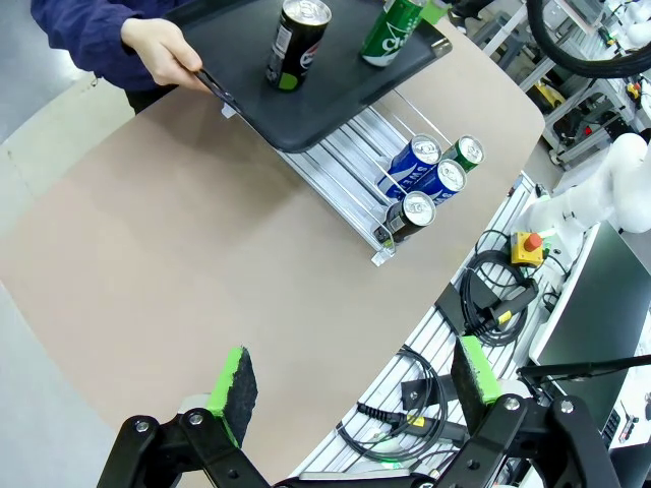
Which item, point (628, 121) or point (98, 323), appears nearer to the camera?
point (98, 323)

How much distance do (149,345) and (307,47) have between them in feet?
1.472

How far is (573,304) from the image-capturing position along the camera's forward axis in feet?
2.675

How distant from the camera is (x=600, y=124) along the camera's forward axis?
5.781 feet

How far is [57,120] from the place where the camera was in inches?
53.32

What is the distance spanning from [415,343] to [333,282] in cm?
28.3

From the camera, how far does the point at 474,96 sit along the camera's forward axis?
79.2 cm

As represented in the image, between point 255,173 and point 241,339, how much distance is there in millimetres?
263

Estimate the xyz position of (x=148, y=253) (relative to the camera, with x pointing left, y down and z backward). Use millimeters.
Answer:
(263, 9, -506)

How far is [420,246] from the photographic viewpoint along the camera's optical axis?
24.92 inches

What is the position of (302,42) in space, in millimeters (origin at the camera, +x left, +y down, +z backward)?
(26, -238, -381)

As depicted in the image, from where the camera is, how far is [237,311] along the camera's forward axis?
521 mm

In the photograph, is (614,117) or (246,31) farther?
(614,117)

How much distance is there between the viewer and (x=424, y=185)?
54.5 cm

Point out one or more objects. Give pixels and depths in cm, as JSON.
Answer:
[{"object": "tray", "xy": [255, 92], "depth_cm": 45.3}]

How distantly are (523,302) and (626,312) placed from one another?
47.0 centimetres

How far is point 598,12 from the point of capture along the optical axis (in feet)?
4.432

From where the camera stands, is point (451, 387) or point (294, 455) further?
point (451, 387)
